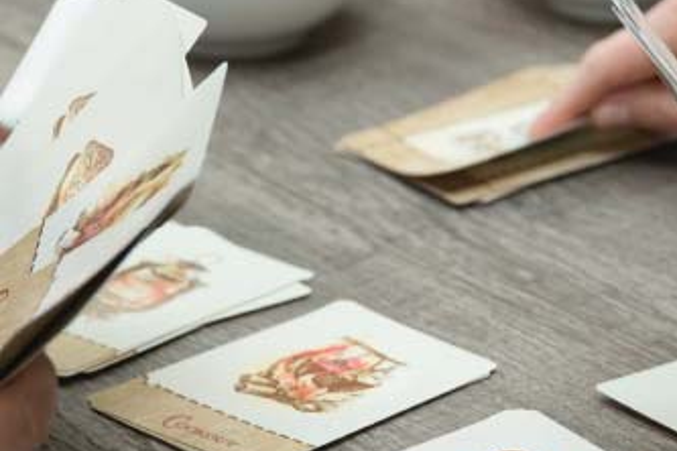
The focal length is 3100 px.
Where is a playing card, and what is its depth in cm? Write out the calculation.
Position in the image: (291, 387)
Edges: (100, 411), (482, 358)
Size in pixels = sqrt((482 - 100)^2 + (411 - 358)^2) = 386 px
Actual size ≈ 10.5 cm
Distance from the camera = focal length * actual size / size in pixels = 3100 * 10.5 / 386 = 84.3 cm
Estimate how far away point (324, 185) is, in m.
0.96
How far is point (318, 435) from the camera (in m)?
0.82
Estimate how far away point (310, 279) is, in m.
0.90
